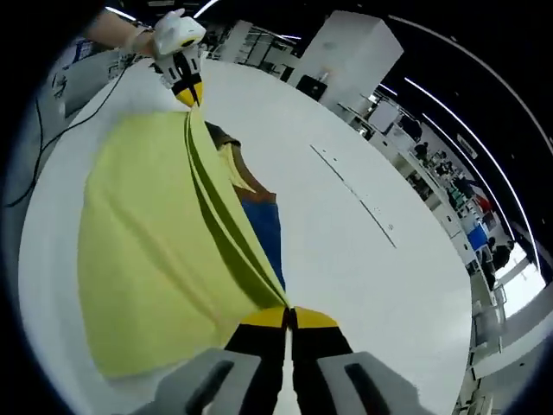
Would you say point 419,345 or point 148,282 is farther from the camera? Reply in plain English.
It's point 419,345.
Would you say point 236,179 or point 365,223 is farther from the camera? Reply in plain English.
It's point 365,223.
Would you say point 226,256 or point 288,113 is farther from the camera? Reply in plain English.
It's point 288,113.
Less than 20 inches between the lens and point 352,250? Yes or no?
Yes
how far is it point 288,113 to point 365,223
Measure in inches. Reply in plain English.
About 16.6 inches.
